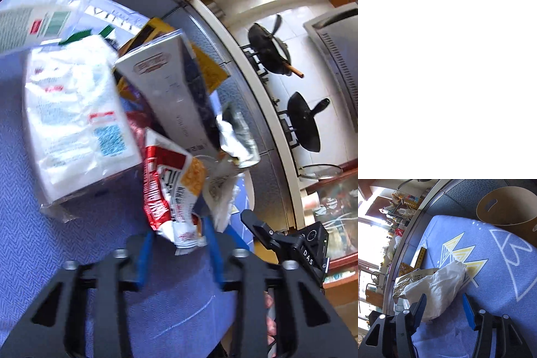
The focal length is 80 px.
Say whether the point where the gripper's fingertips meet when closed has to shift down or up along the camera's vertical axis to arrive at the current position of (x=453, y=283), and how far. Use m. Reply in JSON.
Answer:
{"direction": "up", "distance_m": 0.022}

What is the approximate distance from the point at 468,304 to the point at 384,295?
0.951 meters

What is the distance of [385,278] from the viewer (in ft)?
2.486

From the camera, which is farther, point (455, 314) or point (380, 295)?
point (380, 295)

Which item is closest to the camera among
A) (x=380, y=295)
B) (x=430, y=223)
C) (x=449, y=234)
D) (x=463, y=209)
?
(x=449, y=234)

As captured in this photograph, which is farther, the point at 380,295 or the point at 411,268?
the point at 380,295

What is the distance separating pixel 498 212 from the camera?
0.705 feet

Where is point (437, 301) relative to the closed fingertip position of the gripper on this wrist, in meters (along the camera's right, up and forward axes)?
(-0.011, -0.009, 0.004)

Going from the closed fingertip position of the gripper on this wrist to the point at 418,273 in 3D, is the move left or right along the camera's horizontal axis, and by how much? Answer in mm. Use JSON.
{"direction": "left", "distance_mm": 57}

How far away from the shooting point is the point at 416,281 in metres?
0.163

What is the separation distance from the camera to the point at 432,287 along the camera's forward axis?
0.461 ft

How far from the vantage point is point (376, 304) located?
96.0 cm

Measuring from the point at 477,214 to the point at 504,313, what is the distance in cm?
24.2

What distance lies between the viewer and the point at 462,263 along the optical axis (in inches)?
5.38

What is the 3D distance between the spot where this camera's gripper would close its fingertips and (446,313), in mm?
40

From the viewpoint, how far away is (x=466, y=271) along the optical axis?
13.4 cm

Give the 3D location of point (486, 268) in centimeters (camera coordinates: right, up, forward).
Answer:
(5.3, 0.0, 10.6)

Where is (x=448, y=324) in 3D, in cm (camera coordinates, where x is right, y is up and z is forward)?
(0.4, -10.0, 12.7)

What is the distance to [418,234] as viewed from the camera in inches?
28.60

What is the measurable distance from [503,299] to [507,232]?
0.276 ft

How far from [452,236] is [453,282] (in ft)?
0.395

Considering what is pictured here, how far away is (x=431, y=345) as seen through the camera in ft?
0.456

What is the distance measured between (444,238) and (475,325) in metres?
0.214

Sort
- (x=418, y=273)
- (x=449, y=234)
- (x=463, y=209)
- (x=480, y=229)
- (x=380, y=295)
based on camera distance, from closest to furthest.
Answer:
(x=480, y=229)
(x=418, y=273)
(x=449, y=234)
(x=463, y=209)
(x=380, y=295)

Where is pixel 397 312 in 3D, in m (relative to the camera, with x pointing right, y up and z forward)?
(-0.224, -0.195, 0.293)

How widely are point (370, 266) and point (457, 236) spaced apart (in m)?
1.482
